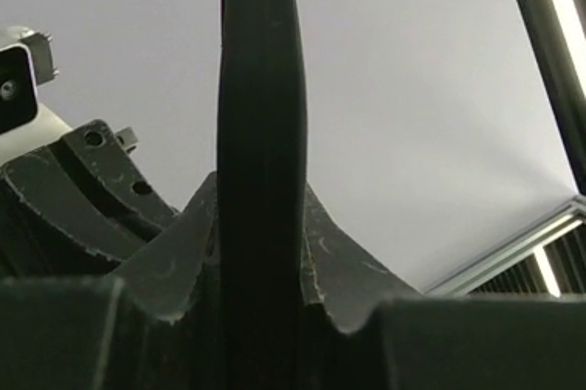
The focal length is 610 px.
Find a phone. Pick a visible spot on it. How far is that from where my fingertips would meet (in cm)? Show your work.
Where the fingertips would meet: pixel (264, 184), depth ≈ 14.9 cm
Phone: pixel (258, 102), depth ≈ 8.0 cm
Forward = object depth - fingertip depth = 8.0 - 14.9 = -6.9 cm
Right of the fingertips ≈ 0.0 cm
Down from the fingertips ≈ -2.0 cm
Total distance = sqrt(forward^2 + right^2 + down^2) = sqrt((-6.9)^2 + 0.0^2 + (-2.0)^2) = 7.2 cm
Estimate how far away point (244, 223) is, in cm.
8.2
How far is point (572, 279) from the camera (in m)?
3.26
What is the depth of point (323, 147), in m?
0.90
